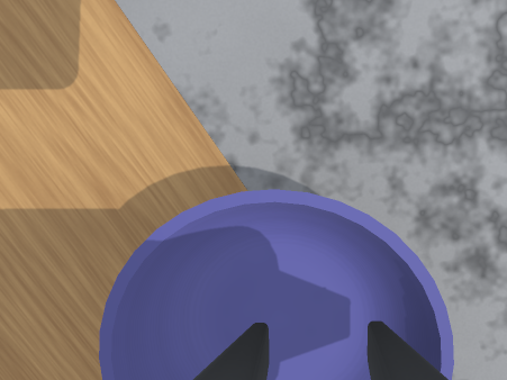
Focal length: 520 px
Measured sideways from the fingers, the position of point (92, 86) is 6cm left.
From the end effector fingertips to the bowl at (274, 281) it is 2cm.
